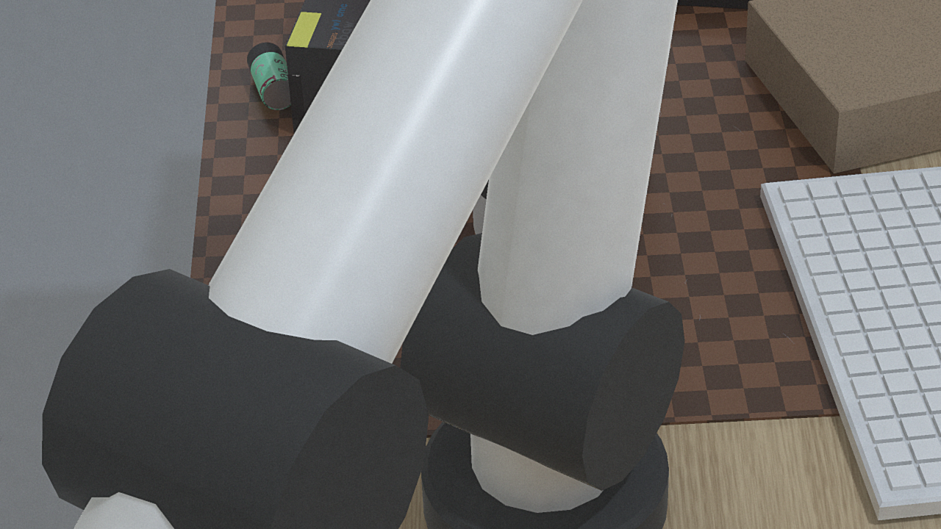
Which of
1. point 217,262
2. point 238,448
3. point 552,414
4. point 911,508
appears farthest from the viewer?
point 217,262

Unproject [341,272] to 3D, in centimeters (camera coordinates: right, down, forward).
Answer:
(-5.0, 0.3, 85.4)

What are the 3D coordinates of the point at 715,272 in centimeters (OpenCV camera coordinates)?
(15.5, 0.5, 138.2)

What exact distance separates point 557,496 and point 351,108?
0.352 m

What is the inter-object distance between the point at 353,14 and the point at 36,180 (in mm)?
1287

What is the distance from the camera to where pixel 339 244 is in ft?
2.814

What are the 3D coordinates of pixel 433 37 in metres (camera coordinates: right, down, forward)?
(-0.015, -0.093, 0.892)

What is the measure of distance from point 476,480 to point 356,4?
440 mm

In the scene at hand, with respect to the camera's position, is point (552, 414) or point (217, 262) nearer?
point (552, 414)

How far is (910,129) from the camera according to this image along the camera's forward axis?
1.456m

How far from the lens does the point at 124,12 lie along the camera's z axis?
299.6 cm

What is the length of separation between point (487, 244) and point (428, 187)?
0.781ft

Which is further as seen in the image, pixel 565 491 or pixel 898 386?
pixel 898 386

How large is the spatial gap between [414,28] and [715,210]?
57.0 cm

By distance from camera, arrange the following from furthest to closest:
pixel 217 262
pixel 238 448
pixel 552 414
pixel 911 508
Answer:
pixel 217 262 > pixel 911 508 > pixel 552 414 > pixel 238 448

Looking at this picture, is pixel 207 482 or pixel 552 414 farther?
pixel 552 414

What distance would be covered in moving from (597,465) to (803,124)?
0.450 metres

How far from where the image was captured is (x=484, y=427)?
3.723 ft

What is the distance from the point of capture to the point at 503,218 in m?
1.094

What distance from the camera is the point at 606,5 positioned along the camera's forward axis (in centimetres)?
102.7

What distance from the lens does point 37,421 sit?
235.4 centimetres

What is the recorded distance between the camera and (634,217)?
1095 mm

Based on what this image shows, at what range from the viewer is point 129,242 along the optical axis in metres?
2.595
